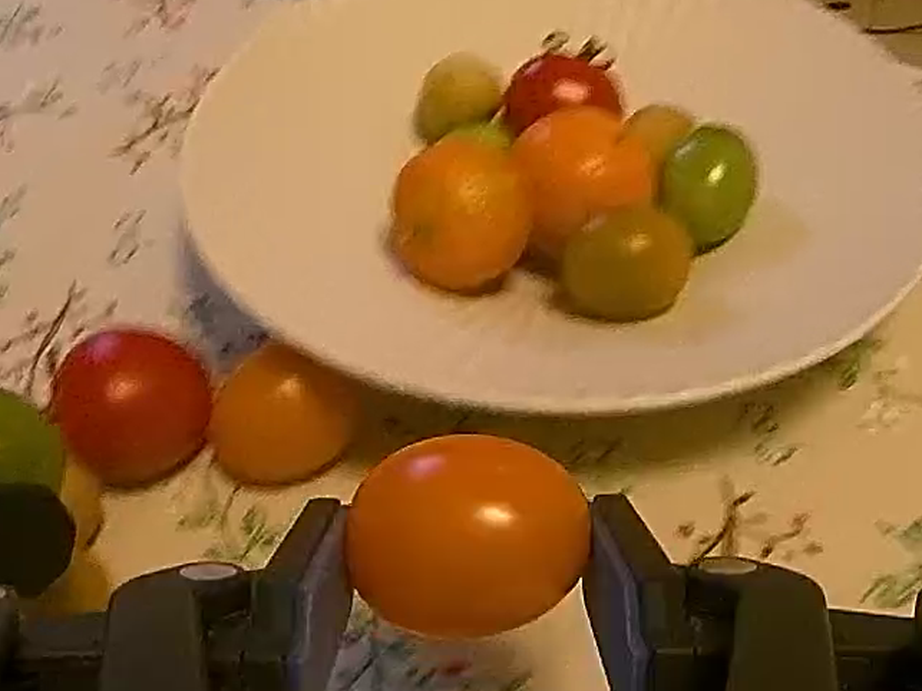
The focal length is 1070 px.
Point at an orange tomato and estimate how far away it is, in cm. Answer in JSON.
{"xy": [471, 529], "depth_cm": 13.4}
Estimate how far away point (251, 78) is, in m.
0.312
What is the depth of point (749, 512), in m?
0.232
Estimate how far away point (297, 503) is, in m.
0.248
